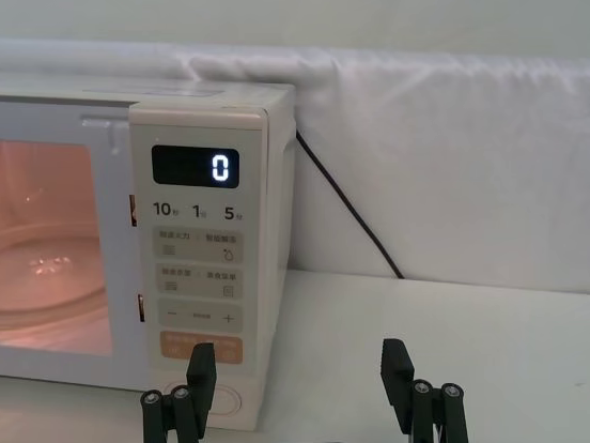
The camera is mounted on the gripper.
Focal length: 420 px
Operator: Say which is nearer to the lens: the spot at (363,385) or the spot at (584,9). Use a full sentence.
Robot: Between the spot at (363,385) and the spot at (584,9), the one that comes first in depth is the spot at (363,385).
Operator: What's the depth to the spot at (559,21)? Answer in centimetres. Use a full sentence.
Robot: Along the camera's viewing axis, the spot at (559,21) is 56.7 centimeters out.
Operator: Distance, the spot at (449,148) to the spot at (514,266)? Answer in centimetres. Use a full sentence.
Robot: From the spot at (449,148) to the spot at (514,266) it is 19.8 centimeters.
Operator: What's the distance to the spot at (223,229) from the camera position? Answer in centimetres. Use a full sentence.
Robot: The spot at (223,229) appears at a camera distance of 26.6 centimeters.
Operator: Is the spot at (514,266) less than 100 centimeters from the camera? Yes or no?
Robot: yes
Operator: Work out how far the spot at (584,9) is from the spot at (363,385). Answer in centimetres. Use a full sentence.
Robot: Between the spot at (584,9) and the spot at (363,385), the distance is 55.9 centimeters.
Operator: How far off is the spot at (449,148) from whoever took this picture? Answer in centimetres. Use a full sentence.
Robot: The z-distance from the camera to the spot at (449,148) is 53.6 centimeters.
